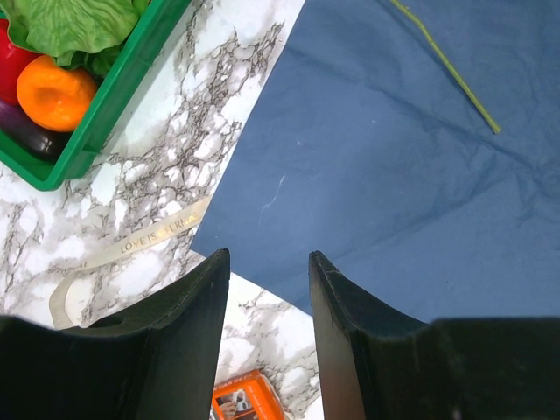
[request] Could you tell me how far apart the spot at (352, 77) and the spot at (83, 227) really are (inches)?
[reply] Around 15.2 inches, point to point.
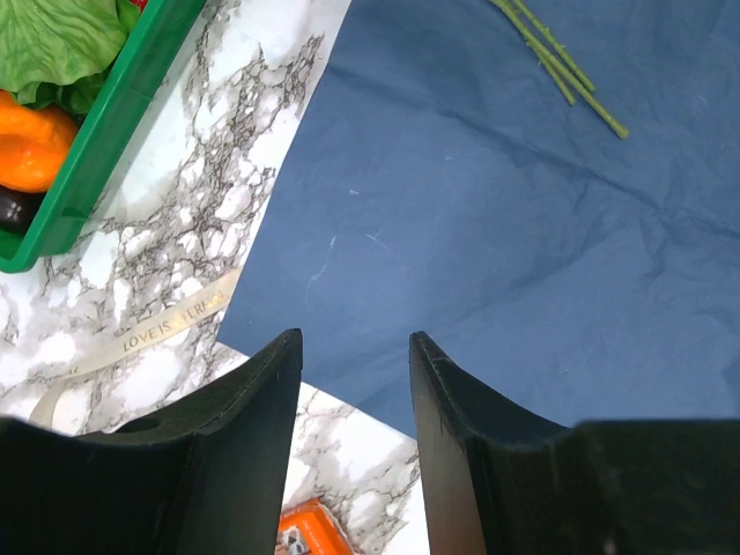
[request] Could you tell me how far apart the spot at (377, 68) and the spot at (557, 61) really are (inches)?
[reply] Around 5.9 inches, point to point.
